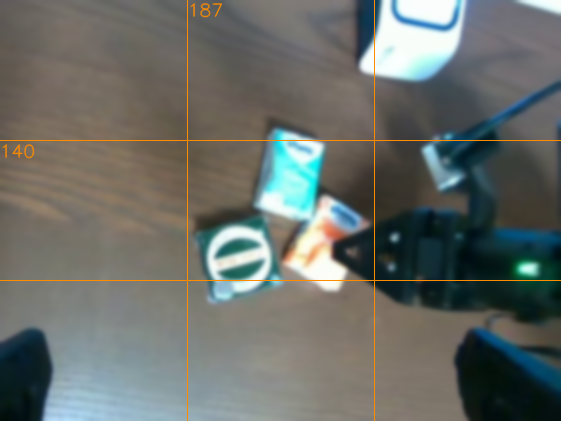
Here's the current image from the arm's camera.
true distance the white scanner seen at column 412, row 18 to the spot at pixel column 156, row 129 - 10.5 inches
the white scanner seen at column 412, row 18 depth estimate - 16.1 inches
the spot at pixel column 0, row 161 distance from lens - 13.4 inches
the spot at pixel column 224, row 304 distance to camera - 14.7 inches
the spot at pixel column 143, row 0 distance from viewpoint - 15.9 inches
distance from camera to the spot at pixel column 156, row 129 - 15.1 inches
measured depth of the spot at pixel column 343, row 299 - 16.1 inches
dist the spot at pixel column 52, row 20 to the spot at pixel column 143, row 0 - 3.4 inches
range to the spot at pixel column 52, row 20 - 14.7 inches
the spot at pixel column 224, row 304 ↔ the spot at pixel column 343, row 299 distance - 4.5 inches
